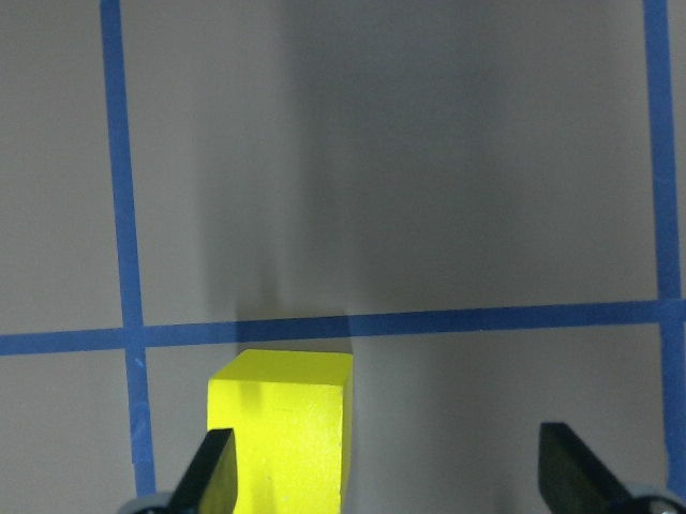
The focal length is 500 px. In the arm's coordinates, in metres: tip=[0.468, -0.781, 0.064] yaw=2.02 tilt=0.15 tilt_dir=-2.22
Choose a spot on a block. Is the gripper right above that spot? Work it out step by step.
Block: at (284, 402)
Spot straight below the gripper: (384, 389)
Offset right in the image ≈ -0.035 m
Offset up in the image ≈ 0.008 m (measured in the arm's xy plane; from this camera angle, the point appears below the landing spot)
Image right, in the arm's axes = (cos(yaw), sin(yaw)) = (cos(2.02), sin(2.02)) = (-0.434, 0.901)
Image up, in the arm's axes = (-sin(yaw), cos(yaw)) = (-0.901, -0.434)
Move = offset right × image right + offset up × image up = -0.035 × (-0.434, 0.901) + 0.008 × (-0.901, -0.434) = (0.008, -0.035) m
New position = tip + move = (0.468, -0.781) + (0.008, -0.035) = (0.476, -0.816) m
Length of the move = √(0.008² + (-0.035)²) = 0.036 m
Lined up (within 0.02 m)? 0.036 ≥ 0.02, so no
